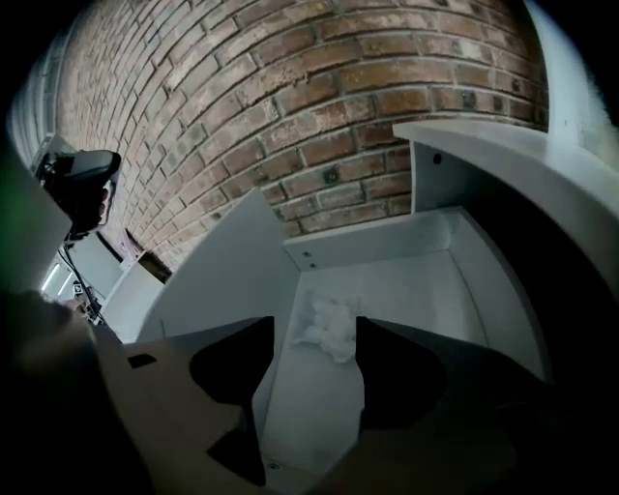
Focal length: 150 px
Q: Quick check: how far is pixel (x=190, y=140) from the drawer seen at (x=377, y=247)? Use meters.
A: Roughly 0.504 m
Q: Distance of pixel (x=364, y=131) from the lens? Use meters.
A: Roughly 0.230 m
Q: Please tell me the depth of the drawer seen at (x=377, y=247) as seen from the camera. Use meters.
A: Roughly 0.220 m
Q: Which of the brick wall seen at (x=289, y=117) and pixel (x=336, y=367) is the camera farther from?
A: The brick wall seen at (x=289, y=117)
